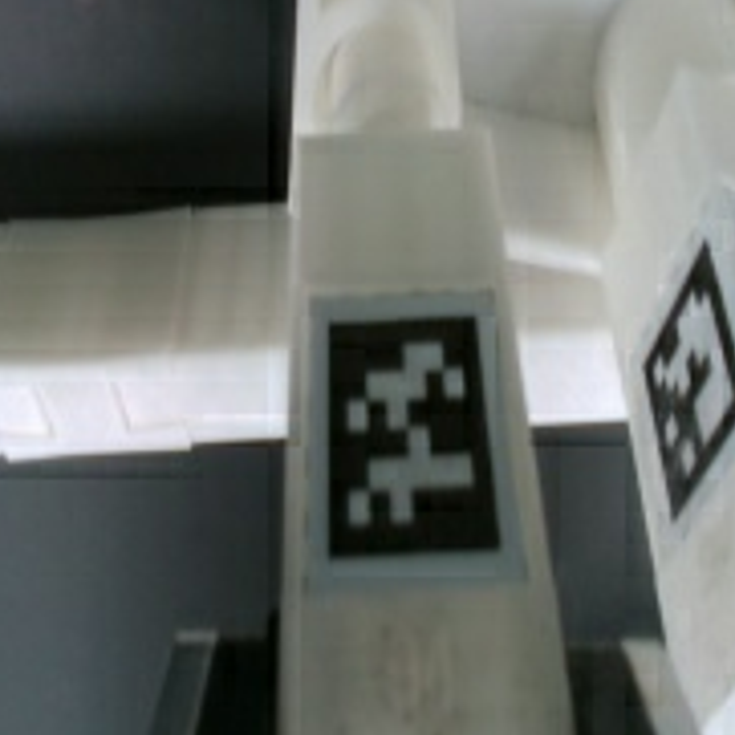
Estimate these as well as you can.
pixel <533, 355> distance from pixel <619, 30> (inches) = 2
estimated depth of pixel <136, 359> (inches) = 6
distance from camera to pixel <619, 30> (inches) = 6
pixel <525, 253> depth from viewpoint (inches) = 6
